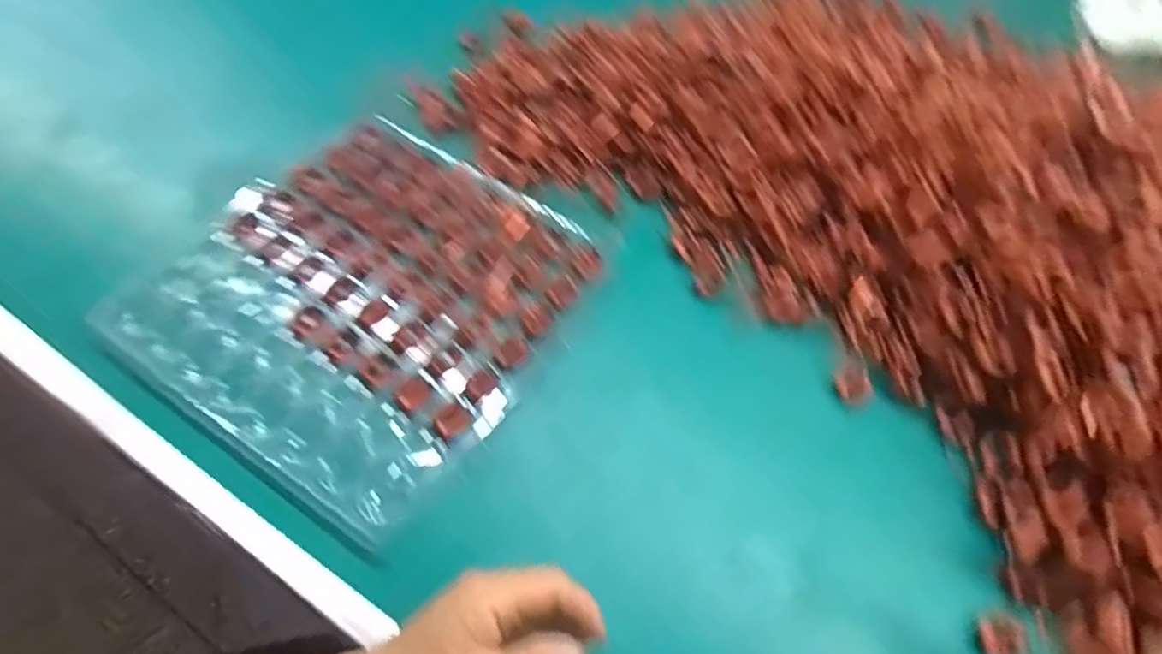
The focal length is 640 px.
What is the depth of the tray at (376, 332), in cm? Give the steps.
Endpoints: (229, 201), (507, 414)
Real span: about 26.6 cm
Span in the image = sqrt((507 - 229)^2 + (414 - 201)^2) = 350 px
Depth = focal length * real span / span in the image = 640 * 26.6 / 350 = 48.6 cm
